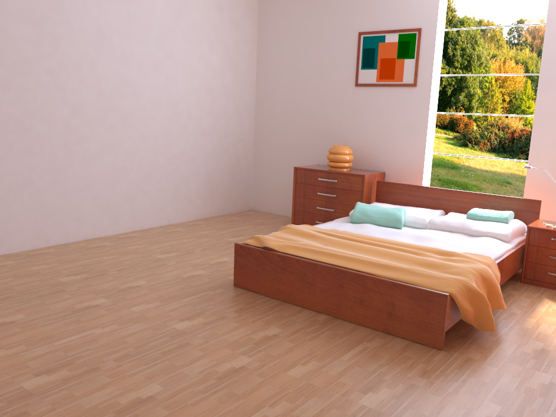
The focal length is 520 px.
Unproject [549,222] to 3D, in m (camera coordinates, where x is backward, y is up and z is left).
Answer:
(-3.86, -0.10, -2.02)

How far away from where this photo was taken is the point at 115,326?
2760 millimetres

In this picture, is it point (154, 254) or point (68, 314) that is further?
point (154, 254)

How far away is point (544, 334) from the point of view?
2.88 m

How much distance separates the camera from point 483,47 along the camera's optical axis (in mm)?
6344

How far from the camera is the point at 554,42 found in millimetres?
4107

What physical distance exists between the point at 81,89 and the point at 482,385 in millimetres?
3668

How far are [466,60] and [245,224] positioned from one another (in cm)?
349

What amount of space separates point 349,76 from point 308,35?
26.5 inches

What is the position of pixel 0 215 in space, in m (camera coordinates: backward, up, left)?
(-3.93, -0.06, 2.08)

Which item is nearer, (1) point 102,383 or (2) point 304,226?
(1) point 102,383

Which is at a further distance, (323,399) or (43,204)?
(43,204)

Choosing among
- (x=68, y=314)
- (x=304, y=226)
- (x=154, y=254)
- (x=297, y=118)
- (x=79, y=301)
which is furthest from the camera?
(x=297, y=118)

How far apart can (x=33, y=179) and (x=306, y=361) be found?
2786mm

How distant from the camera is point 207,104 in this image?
5.44 m

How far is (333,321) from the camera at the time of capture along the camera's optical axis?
294 cm

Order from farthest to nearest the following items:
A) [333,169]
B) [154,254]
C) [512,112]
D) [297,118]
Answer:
[512,112] → [297,118] → [333,169] → [154,254]

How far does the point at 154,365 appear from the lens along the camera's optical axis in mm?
2358

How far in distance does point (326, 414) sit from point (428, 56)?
3.67 meters

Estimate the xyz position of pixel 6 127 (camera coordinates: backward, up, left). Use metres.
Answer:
(-3.88, 0.60, 2.00)

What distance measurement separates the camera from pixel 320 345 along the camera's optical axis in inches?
104

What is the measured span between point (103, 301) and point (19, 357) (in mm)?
743

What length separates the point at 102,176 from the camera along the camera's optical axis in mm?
4575
